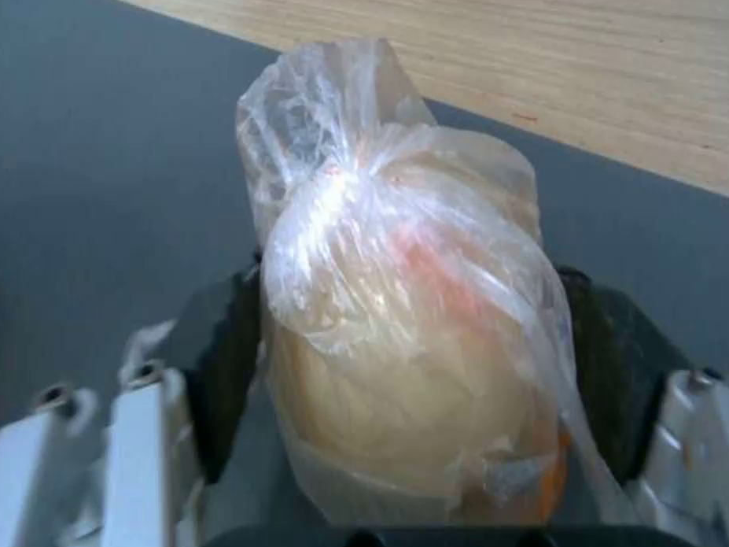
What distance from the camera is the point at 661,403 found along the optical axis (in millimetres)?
81

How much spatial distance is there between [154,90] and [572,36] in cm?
24.4

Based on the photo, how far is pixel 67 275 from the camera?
0.495 feet

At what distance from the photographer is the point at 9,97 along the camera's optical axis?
0.699 ft

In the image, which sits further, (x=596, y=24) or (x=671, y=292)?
(x=596, y=24)

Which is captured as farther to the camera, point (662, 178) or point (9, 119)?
point (9, 119)

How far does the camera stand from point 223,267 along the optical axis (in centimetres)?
14.9

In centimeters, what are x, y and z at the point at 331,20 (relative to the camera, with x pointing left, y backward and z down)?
(2.1, -24.8, -12.2)

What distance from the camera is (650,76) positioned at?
0.680ft

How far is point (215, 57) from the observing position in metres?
0.227

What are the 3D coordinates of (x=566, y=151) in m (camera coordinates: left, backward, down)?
(-0.093, -0.175, -0.042)

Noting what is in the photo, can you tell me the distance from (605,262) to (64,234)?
218 mm

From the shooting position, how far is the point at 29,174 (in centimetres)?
18.1

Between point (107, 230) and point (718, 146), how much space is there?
276 millimetres

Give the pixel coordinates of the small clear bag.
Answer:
(401, 307)

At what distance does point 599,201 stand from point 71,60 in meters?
0.292

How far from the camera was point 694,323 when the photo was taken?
131 mm
